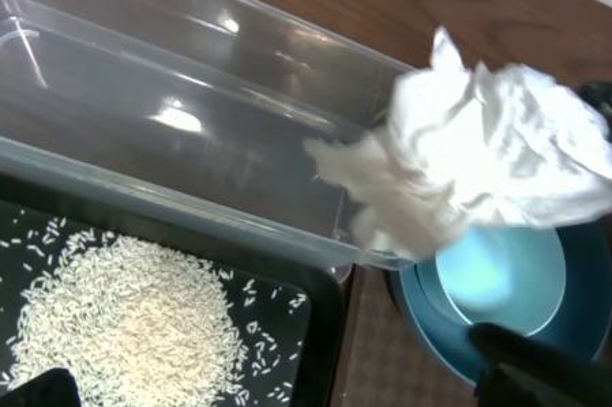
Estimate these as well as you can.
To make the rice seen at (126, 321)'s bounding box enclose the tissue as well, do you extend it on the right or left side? Right
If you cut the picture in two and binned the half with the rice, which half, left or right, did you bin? Left
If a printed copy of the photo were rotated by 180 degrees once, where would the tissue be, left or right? Left
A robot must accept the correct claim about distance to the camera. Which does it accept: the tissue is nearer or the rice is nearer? The tissue is nearer
